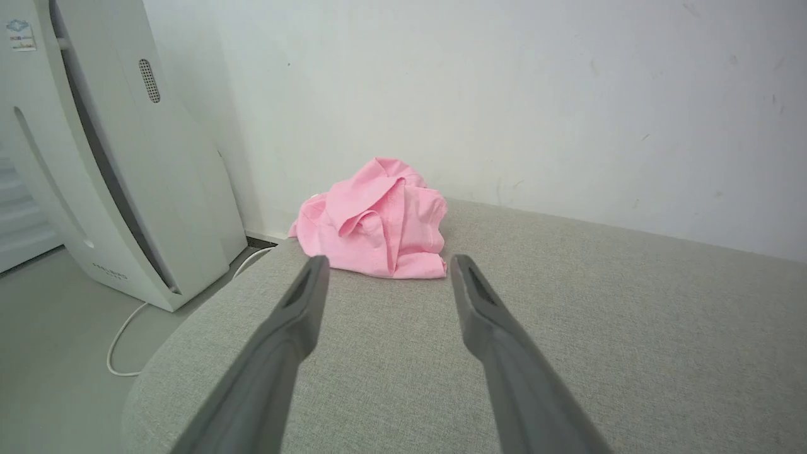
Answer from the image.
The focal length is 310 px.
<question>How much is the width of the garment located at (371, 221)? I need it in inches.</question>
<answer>7.8 in</answer>
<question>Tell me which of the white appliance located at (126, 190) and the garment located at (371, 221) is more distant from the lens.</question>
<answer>the white appliance</answer>
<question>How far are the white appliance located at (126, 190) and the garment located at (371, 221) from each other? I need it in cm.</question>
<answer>62.8 cm</answer>
